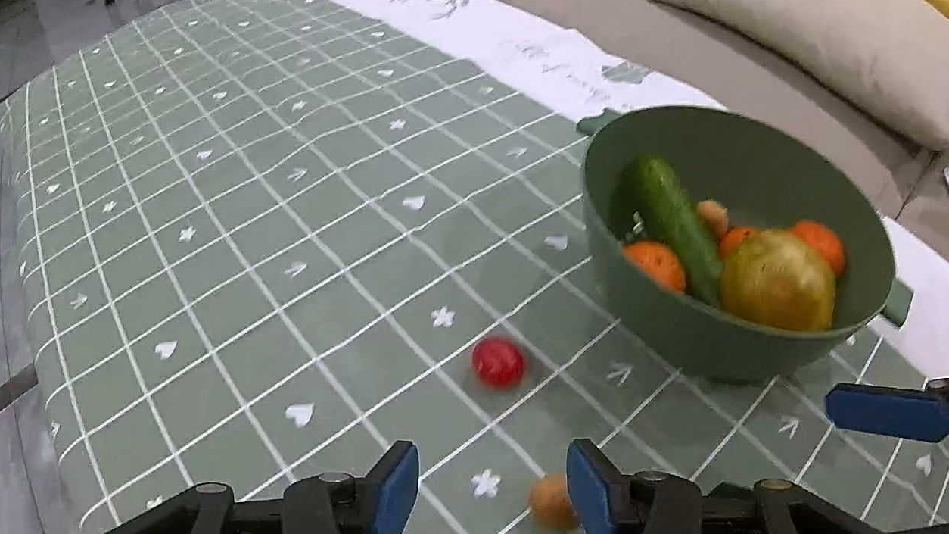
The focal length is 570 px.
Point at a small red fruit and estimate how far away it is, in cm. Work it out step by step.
Position in the image: (497, 361)
Endpoints: (484, 339), (513, 387)
Span in the image = √((513 − 484)² + (387 − 339)²) = 56 px
Real span ≈ 2.9 cm
Depth = focal length × real span / span in the image = 570 × 2.9 / 56 = 29.5 cm
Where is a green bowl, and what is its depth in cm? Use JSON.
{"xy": [669, 329], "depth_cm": 26.9}
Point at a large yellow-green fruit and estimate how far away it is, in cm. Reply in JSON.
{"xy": [778, 279], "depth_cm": 24.6}
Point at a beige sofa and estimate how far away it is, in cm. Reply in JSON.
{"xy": [689, 34], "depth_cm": 60.9}
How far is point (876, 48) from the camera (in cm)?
47.7
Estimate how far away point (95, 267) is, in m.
0.354
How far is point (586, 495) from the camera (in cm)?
11.5
